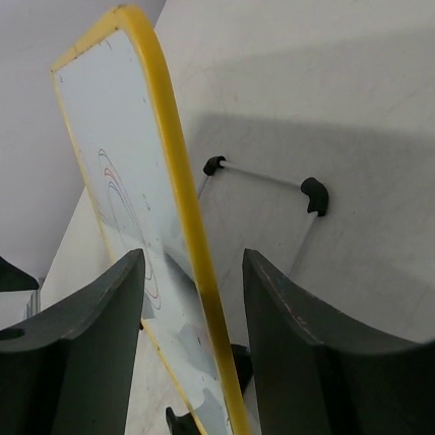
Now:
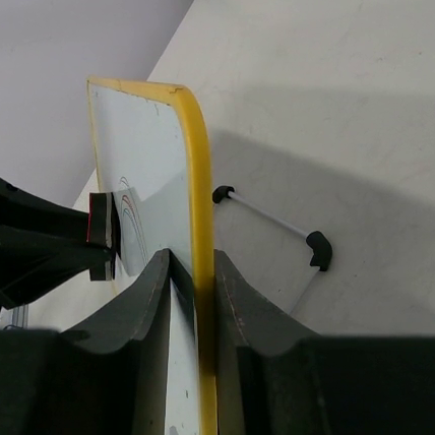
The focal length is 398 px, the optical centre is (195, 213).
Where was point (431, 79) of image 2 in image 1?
[408, 7]
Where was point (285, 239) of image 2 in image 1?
[280, 193]
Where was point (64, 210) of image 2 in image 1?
moved
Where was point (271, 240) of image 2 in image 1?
[267, 197]
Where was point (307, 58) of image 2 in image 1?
[284, 18]
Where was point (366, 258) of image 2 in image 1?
[362, 193]
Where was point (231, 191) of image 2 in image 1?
[222, 160]
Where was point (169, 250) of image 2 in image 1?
moved
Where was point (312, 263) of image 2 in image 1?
[309, 209]
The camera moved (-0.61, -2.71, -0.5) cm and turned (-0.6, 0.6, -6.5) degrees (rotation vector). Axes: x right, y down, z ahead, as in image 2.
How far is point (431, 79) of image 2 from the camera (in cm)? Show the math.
Same point in image 1: (408, 7)
Lens distortion: small
With the camera's turn undone = (408, 7) rotated by (0.6, -0.6, 6.5) degrees = (426, 28)
Parallax in y = 28 − 79 = -51 px
Pixels from centre = 28 − 213 = -185 px
Depth = (focal length × move down − pixels from centre × move ahead) ÷ parallax = (398 × (-2.71) − (-185) × (-0.5)) ÷ (-51) = (-1078.58 − 92.5) ÷ (-51) = -1171.08 ÷ (-51) = 23.0 cm
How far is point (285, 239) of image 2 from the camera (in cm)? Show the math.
Same point in image 1: (280, 193)
Lens distortion: small
With the camera's turn undone = (280, 193) rotated by (0.6, -0.6, 6.5) degrees = (278, 198)
Parallax in y = 198 − 239 = -41 px
Pixels from centre = 198 − 213 = -15 px
Depth = (focal length × move down − pixels from centre × move ahead) ÷ parallax = (398 × (-2.71) − (-15) × (-0.5)) ÷ (-41) = (-1078.58 − 7.5) ÷ (-41) = -1086.08 ÷ (-41) = 26.5 cm
